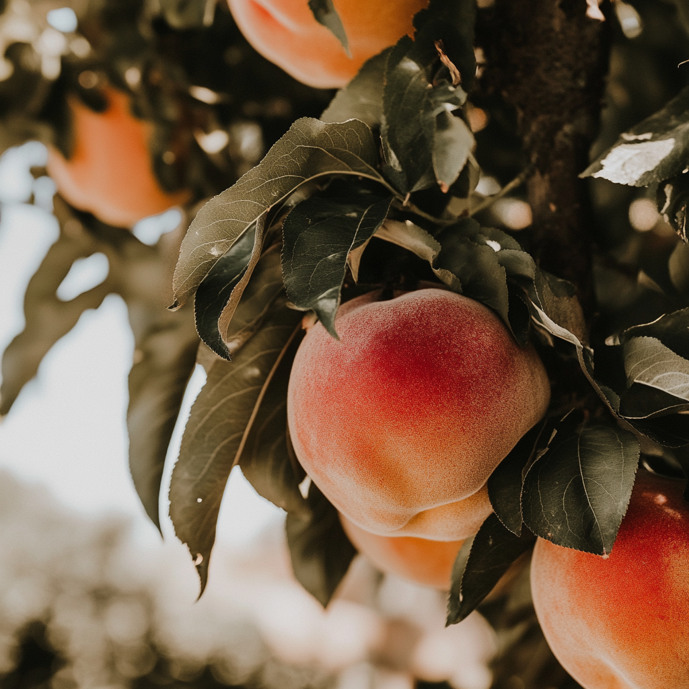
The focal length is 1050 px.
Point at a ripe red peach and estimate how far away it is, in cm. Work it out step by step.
Position in the image: (411, 410)
Edges: (326, 494), (500, 321)
Apparent size = √((500 - 326)² + (494 - 321)²) = 245 px
True size ≈ 6.6 cm
Distance from the camera = focal length · true size / apparent size = 1050 · 6.6 / 245 = 28.3 cm
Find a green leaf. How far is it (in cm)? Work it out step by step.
Position in the image: (223, 432)
Edges: (179, 539), (283, 297)
Apparent size = √((283 - 179)² + (539 - 297)²) = 263 px
True size ≈ 8.2 cm
Distance from the camera = focal length · true size / apparent size = 1050 · 8.2 / 263 = 32.7 cm
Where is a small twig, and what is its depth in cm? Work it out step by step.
Position in the image: (504, 190)
Edges: (469, 215), (533, 168)
Apparent size = √((533 - 469)² + (215 - 168)²) = 79 px
True size ≈ 2.5 cm
Distance from the camera = focal length · true size / apparent size = 1050 · 2.5 / 79 = 33.2 cm
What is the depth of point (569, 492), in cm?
27.5
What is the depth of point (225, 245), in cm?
28.0
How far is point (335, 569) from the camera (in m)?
0.397
